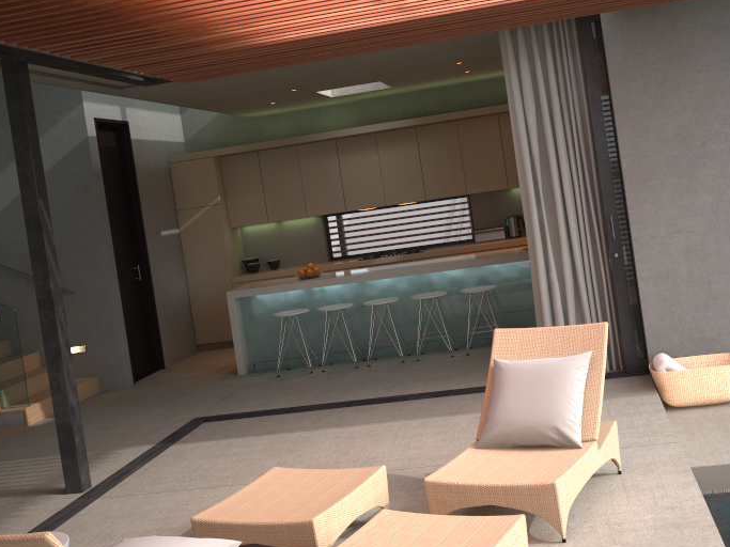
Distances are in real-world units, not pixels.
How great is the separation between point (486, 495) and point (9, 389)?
244 inches

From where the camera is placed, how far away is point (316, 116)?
12.5 metres

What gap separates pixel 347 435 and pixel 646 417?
2.15 meters

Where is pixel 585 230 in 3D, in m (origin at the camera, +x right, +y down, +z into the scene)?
(1.79, -0.35, 7.60)

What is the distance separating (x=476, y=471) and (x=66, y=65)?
4073mm

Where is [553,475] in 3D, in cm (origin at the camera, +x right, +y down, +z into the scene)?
(89, 95, 449)

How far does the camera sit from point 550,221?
777 centimetres

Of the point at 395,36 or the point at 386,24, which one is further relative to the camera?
the point at 395,36

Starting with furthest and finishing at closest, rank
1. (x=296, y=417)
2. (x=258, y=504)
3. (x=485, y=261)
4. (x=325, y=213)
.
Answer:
(x=325, y=213)
(x=485, y=261)
(x=296, y=417)
(x=258, y=504)

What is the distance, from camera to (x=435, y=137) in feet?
38.7

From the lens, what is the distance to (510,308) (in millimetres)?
9737

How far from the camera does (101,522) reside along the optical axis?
588 cm

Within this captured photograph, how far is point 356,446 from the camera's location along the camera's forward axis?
22.0 ft

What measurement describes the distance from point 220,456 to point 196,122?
6.83 metres

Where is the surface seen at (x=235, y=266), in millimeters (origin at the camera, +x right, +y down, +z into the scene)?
(-1691, -98, 12511)

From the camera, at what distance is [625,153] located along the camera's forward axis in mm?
7102

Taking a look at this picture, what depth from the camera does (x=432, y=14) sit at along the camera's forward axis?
5.82m

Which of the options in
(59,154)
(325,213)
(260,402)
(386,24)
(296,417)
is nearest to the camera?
(386,24)

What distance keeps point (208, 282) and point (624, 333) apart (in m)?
6.39

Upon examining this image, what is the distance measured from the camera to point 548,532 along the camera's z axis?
4.58 metres

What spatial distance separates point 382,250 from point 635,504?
811cm

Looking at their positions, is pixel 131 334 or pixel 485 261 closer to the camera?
pixel 485 261

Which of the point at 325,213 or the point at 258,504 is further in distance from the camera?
the point at 325,213
